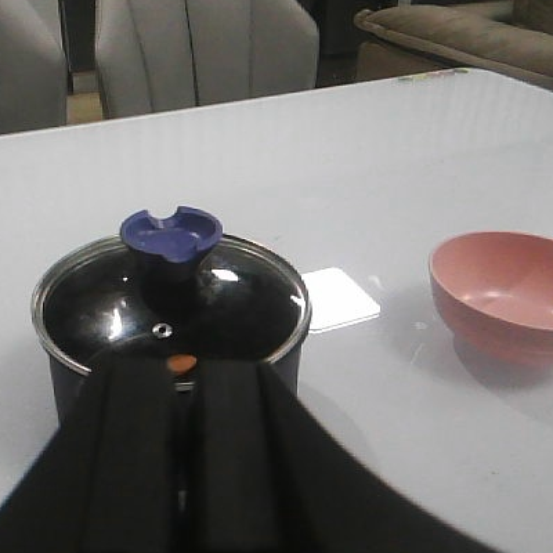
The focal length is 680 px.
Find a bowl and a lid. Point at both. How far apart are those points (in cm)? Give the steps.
Bowl: pixel (528, 299), depth ≈ 54.1 cm
Lid: pixel (123, 295), depth ≈ 42.2 cm
Gap across the image ≈ 31.0 cm
Depth gap = 54.1 − 42.2 = 11.9 cm
Straight-line distance = √(gap across the image² + depth gap²) = √(31.0² + 11.9²) = 33.2 cm
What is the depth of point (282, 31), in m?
1.392
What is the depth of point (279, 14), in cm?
138.7
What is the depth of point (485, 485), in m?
0.405
